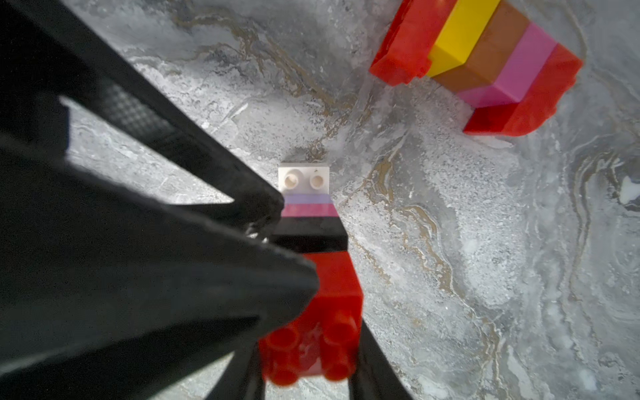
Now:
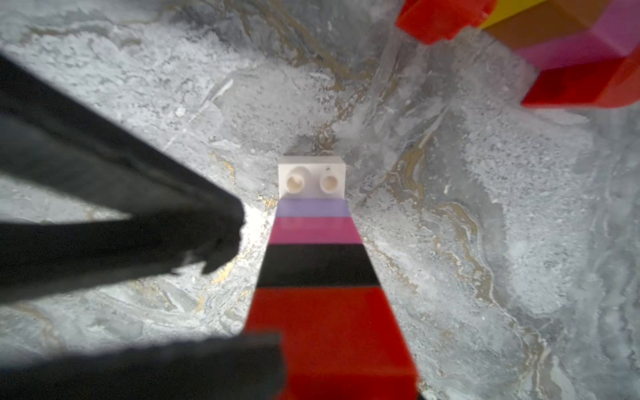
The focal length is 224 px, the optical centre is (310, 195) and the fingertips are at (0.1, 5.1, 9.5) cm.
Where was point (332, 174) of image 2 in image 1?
[319, 174]
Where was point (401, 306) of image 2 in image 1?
[377, 294]
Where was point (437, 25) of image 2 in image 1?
[398, 73]
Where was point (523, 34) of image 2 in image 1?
[457, 83]
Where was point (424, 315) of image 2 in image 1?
[397, 303]
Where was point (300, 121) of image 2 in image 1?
[297, 136]
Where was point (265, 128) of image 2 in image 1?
[270, 141]
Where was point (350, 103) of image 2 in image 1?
[336, 125]
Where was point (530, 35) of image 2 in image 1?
[462, 84]
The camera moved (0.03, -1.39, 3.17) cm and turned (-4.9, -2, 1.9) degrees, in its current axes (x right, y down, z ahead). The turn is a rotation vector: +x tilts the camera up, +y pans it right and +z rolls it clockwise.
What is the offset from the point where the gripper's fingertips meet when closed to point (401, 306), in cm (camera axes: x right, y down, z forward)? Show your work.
Same point in image 1: (377, 294)
Lens distortion: small
Without the rotation = (377, 294) rotated by (4.9, 2, -1.9) degrees = (386, 271)
Disparity in y = 271 - 306 = -35 px
Pixels from centre = 271 - 195 = 76 px
Depth = (focal length * move down - pixels from centre * move ahead) / disparity = (224 * (-1.39) - 76 * 3.17) / (-35) = (-311.36 - 240.92) / (-35) = -552.28 / (-35) = 15.8 cm
Right of the camera ~ 6.4 cm
Down from the camera ~ 7.3 cm
Offset = (right, down, depth) - fingertips = (6.4, 7.3, 15.8) - (0.1, 5.1, 9.5) = (6.3, 2.2, 6.3) cm
Between the fingers? no
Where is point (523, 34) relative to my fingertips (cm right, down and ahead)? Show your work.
Same point in image 1: (457, 83)
Lens distortion: small
Without the rotation = (457, 83) rotated by (4.9, 2, -1.9) degrees = (472, 49)
Disparity in x = 472 - 523 = -51 px
Pixels from centre = 472 - 310 = 162 px
Depth = (focal length * move right - pixels from centre * move ahead) / disparity = (224 * 0.03 - 162 * 3.17) / (-51) = (6.72 - 513.54) / (-51) = -506.82 / (-51) = 9.9 cm
Right of the camera ~ 9.5 cm
Down from the camera ~ -6.7 cm
Offset = (right, down, depth) - fingertips = (9.5, -6.7, 9.9) - (0.1, 5.1, 9.5) = (9.4, -11.8, 0.4) cm
Between the fingers? no
